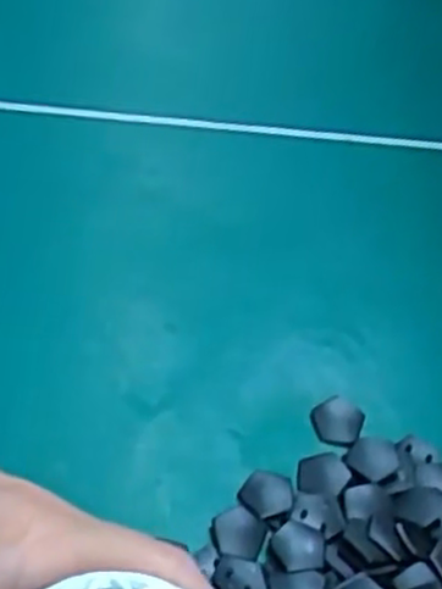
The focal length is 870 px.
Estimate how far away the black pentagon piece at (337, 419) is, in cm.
33.1
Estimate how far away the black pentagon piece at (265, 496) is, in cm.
31.0
